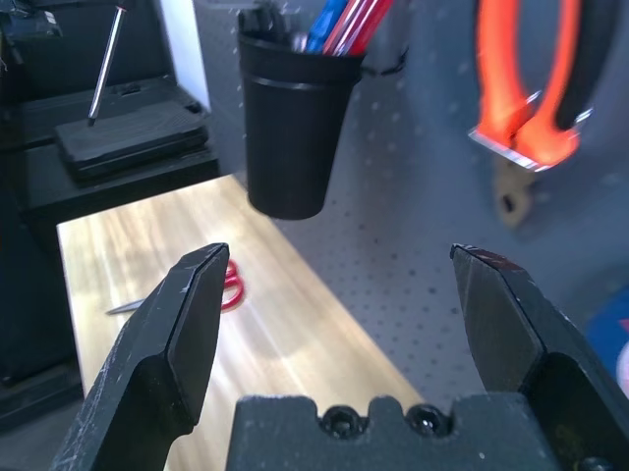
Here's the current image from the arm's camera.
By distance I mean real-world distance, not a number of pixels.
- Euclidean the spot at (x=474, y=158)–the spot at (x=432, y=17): 9 centimeters
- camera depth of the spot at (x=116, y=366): 7 centimeters
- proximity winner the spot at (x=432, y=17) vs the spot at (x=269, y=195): the spot at (x=432, y=17)
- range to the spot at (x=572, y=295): 22 centimeters
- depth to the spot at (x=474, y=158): 24 centimeters
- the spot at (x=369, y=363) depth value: 42 centimeters
